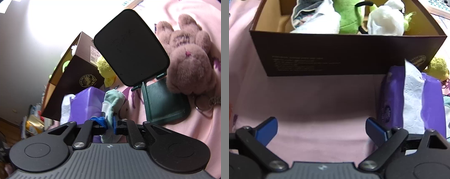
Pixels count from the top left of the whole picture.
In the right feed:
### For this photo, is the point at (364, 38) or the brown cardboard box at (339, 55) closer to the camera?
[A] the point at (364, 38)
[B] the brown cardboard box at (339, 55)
[A] the point at (364, 38)

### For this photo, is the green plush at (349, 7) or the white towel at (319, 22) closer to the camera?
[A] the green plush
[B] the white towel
[B] the white towel

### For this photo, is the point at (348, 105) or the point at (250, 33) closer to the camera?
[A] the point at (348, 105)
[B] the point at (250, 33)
[B] the point at (250, 33)

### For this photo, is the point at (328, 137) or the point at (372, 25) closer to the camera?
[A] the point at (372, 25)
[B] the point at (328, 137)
[B] the point at (328, 137)

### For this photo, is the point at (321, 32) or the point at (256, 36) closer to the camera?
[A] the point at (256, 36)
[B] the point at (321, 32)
[A] the point at (256, 36)

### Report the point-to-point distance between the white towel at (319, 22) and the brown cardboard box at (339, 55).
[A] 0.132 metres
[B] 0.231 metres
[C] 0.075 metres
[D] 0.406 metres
[C] 0.075 metres

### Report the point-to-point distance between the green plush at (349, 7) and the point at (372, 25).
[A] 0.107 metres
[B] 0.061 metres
[B] 0.061 metres

